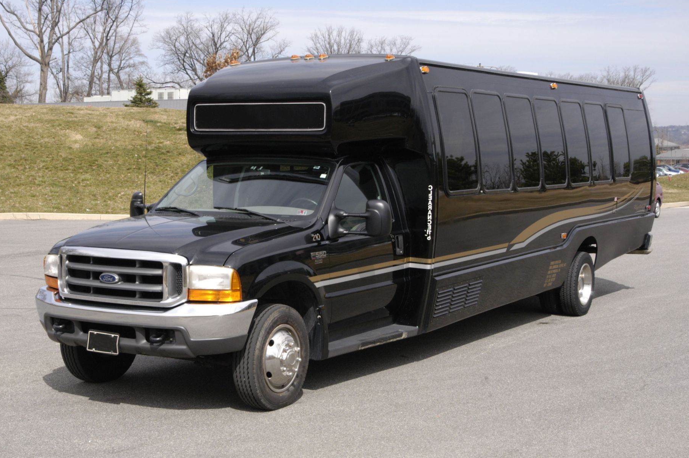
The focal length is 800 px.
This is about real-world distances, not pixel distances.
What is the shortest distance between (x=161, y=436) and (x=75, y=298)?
1.32m

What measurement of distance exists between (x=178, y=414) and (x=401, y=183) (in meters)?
3.00

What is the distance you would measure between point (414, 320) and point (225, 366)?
71.4 inches

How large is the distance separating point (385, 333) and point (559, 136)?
4176mm

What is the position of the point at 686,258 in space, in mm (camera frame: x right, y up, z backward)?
(6896, -592, -16212)

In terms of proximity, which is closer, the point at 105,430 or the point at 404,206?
the point at 105,430

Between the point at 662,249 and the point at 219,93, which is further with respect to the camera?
the point at 662,249

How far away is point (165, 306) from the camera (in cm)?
565

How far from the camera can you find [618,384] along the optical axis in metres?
6.91

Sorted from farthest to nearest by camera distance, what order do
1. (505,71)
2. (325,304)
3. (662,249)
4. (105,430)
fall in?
1. (662,249)
2. (505,71)
3. (325,304)
4. (105,430)

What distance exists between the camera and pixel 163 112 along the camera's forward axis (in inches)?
1797

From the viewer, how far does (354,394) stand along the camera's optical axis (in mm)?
6617

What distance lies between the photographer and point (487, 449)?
5.25 meters

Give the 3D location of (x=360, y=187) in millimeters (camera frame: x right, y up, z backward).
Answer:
(141, 370, -7218)

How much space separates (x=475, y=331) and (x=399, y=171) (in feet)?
8.99

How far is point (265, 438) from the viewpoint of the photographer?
5.42m

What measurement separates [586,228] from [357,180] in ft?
14.8

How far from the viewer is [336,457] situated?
16.6 ft

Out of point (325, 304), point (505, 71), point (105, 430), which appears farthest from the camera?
point (505, 71)

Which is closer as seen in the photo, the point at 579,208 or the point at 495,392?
the point at 495,392

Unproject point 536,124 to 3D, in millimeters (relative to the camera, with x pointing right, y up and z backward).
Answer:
(2284, 1240, -9575)

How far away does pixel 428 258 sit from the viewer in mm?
7511

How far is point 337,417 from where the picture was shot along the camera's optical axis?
5.93m
